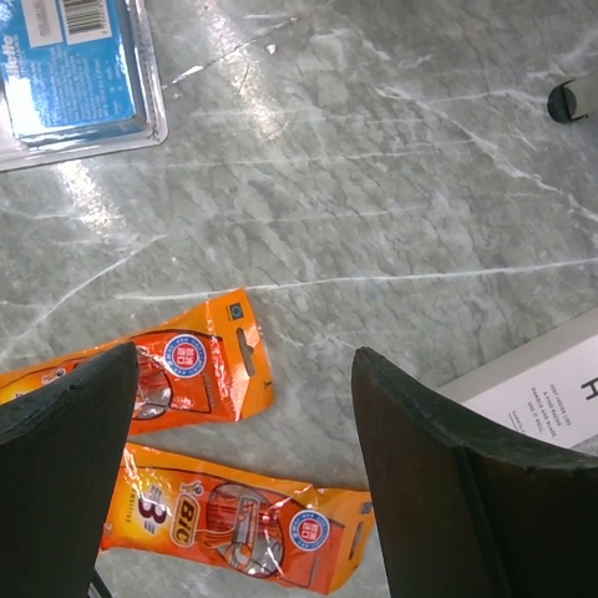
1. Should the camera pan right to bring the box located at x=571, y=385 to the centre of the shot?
Yes
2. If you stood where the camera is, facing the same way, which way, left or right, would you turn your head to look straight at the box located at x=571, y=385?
Right
